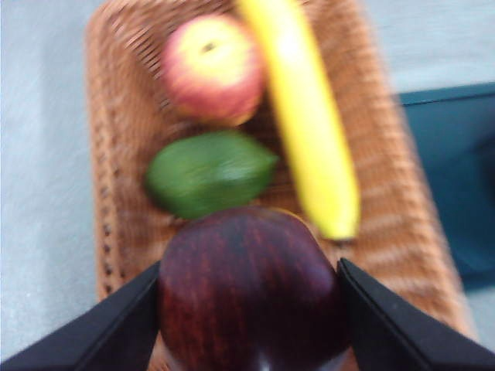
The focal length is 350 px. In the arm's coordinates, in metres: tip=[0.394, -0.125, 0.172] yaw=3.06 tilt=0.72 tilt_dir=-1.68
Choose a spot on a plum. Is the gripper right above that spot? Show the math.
Plum: at (252, 291)
Spot straight below the gripper: (256, 270)
Offset right in the picture: about -0.001 m
Offset up in the picture: about -0.009 m
Picture right, in the arm's axes = (cos(yaw), sin(yaw)) = (cos(3.06), sin(3.06)) = (-0.997, 0.082)
Picture up, in the arm's axes = (-sin(yaw), cos(yaw)) = (-0.082, -0.997)
Move = offset right * picture right + offset up * picture up = -0.001 * (-0.997, 0.082) + (-0.009) * (-0.082, -0.997) = (0.002, 0.009) m
Goal = tip + move = (0.394, -0.125) + (0.002, 0.009) = (0.396, -0.116) m
Length of the move = sqrt(0.002^2 + 0.009^2) = 0.009 m
Lined up (within 0.02 m)? 0.009 < 0.02, so yes
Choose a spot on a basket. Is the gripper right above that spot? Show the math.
Basket: at (116, 154)
Spot straight below the gripper: (256, 270)
Offset right in the picture: about -0.085 m
Offset up in the picture: about 0.082 m
Picture right, in the arm's axes = (cos(yaw), sin(yaw)) = (cos(3.06), sin(3.06)) = (-0.997, 0.082)
Picture up, in the arm's axes = (-sin(yaw), cos(yaw)) = (-0.082, -0.997)
Move = offset right * picture right + offset up * picture up = -0.085 * (-0.997, 0.082) + 0.082 * (-0.082, -0.997) = (0.078, -0.089) m
Goal = tip + move = (0.394, -0.125) + (0.078, -0.089) = (0.472, -0.214) m
Length of the move = sqrt(0.078^2 + (-0.089)^2) = 0.118 m
Lined up (within 0.02 m)? 0.118 >= 0.02, so no
